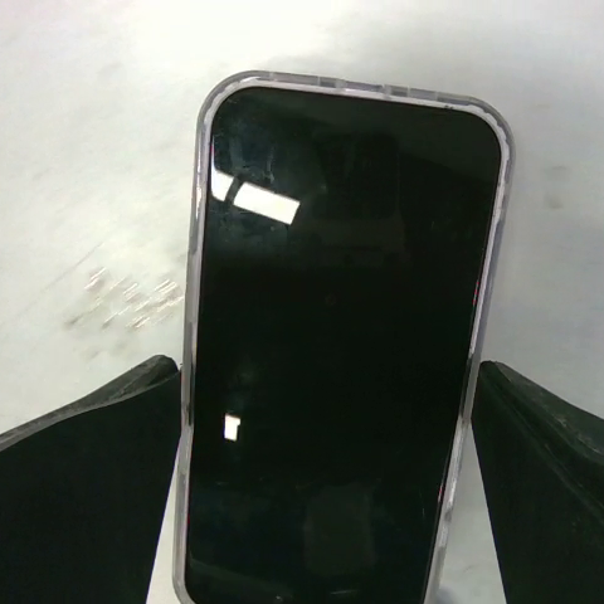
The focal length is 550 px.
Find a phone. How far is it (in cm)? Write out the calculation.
Pixel: (350, 191)
Edge pixels: (185, 334), (476, 356)
Apparent size = √((476 − 185)² + (356 − 334)²) = 292 px
Real size ≈ 7.2 cm
Distance from the camera = focal length × real size / apparent size = 550 × 7.2 / 292 = 13.6 cm
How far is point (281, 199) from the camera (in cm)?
12.7
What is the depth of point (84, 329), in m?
0.166
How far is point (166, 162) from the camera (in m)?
0.148
